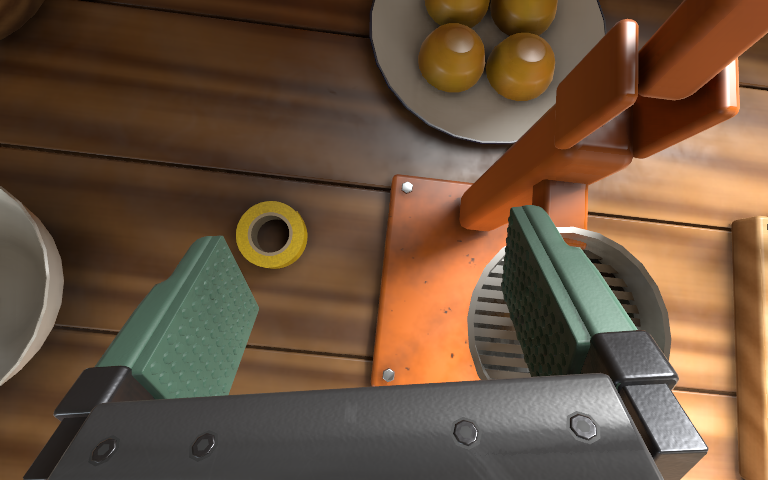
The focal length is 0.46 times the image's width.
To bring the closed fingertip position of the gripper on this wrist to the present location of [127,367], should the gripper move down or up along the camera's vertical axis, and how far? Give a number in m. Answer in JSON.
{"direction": "down", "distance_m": 0.021}

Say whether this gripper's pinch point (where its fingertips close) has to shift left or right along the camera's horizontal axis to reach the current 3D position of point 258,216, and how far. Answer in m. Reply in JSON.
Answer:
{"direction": "left", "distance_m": 0.111}

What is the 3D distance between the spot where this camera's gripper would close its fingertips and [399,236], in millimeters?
218

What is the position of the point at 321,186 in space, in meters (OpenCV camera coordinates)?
(-0.062, -0.053, 0.363)

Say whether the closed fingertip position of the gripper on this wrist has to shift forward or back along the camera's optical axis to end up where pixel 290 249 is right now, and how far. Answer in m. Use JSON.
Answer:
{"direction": "forward", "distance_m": 0.203}

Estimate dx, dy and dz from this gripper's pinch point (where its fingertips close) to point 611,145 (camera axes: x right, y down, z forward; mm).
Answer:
(107, -51, 31)

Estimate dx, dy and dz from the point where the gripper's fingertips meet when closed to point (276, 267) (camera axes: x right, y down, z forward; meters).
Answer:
(-0.095, 0.017, 0.206)

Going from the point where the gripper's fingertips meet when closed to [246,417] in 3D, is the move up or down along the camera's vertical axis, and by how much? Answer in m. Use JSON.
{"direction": "down", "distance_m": 0.023}

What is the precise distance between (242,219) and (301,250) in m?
0.061

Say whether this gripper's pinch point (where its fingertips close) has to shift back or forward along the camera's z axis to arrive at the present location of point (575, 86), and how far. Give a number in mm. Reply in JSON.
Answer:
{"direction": "forward", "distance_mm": 20}

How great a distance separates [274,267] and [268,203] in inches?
2.36

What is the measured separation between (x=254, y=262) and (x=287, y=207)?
59mm

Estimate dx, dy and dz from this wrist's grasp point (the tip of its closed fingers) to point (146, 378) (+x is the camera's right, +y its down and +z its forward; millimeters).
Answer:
(-50, 24, -47)

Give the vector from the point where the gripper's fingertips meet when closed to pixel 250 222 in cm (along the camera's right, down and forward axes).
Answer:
(-11.8, -2.4, 20.4)

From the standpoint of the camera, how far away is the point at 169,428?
6.4 cm

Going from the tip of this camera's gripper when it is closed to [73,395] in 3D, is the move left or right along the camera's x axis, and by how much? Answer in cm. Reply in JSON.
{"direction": "left", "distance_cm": 6.1}

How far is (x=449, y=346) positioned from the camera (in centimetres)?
33.6

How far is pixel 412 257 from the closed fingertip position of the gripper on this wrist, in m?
0.217

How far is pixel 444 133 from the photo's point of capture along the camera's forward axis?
1.237ft

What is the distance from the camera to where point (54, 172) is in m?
0.351
